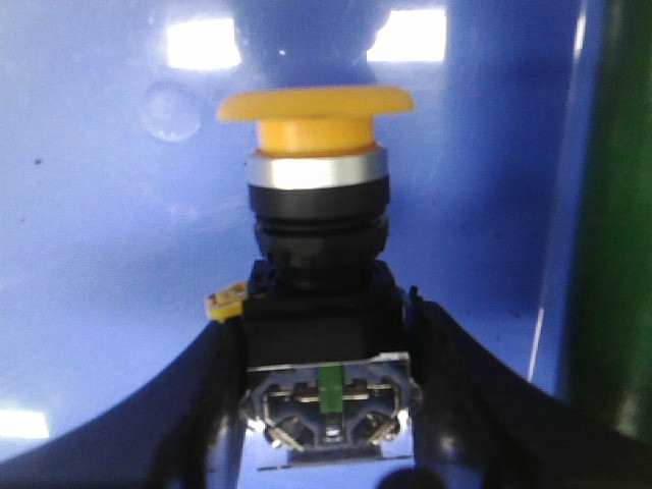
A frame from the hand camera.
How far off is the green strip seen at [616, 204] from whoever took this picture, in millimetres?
About 97 millimetres.
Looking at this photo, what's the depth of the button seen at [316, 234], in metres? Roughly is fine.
About 0.10 metres.
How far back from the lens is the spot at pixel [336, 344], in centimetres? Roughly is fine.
About 10 centimetres.
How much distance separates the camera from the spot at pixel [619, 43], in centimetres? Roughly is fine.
About 9 centimetres.
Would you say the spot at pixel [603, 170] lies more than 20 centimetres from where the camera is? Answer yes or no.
No.
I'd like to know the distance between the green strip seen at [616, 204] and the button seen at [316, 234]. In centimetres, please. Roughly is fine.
About 6 centimetres.
